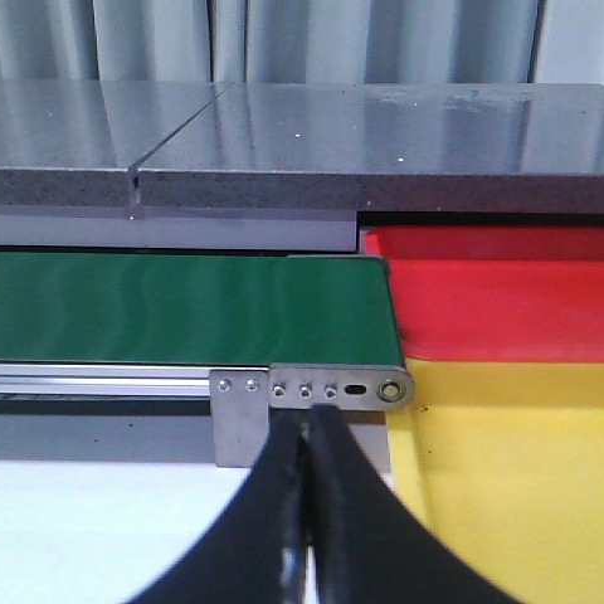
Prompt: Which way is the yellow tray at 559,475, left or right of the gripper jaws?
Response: Right.

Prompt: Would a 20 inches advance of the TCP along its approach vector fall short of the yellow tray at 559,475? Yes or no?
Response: No.

